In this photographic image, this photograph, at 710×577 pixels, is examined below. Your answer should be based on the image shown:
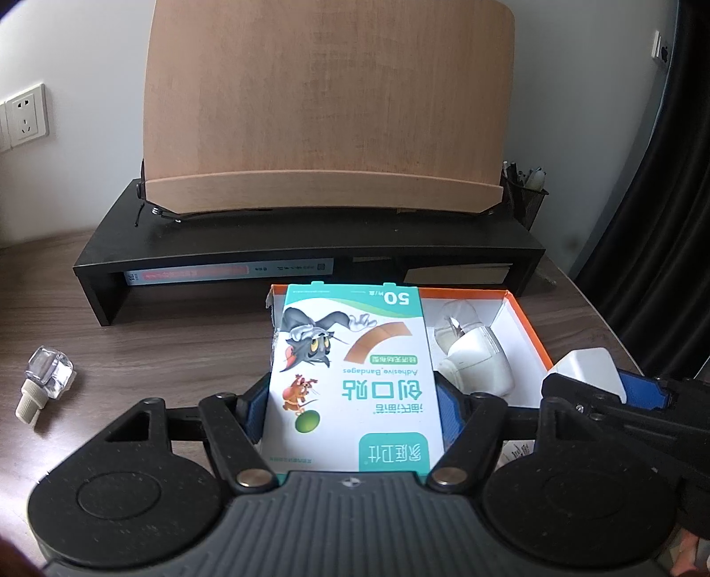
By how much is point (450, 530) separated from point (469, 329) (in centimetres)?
23.0

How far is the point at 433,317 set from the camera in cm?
30.7

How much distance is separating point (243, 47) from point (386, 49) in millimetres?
136

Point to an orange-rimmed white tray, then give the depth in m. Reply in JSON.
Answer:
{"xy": [523, 341], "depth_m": 0.280}

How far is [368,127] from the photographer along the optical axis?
291mm

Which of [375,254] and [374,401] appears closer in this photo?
[374,401]

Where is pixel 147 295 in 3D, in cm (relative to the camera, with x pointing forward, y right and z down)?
(30.7, -22.3, -0.8)

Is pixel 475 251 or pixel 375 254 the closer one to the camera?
pixel 375 254

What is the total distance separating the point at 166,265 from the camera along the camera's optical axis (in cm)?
24.7

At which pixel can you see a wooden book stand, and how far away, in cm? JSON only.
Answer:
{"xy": [329, 111], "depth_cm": 27.5}

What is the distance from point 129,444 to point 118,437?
0.43 inches

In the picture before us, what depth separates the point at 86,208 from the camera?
0.366 meters

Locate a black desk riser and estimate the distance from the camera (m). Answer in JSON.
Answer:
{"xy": [311, 240], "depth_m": 0.282}

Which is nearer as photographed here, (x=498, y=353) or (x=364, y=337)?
(x=364, y=337)

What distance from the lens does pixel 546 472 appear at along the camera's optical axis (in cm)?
5.5

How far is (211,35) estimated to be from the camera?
20.6 centimetres

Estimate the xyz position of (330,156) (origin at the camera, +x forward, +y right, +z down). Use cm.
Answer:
(29.7, -2.3, -14.2)

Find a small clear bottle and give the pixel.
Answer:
[45,377]

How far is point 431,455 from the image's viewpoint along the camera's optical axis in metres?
0.108

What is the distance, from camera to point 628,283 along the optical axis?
57.2 cm

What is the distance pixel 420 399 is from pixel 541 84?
571 mm
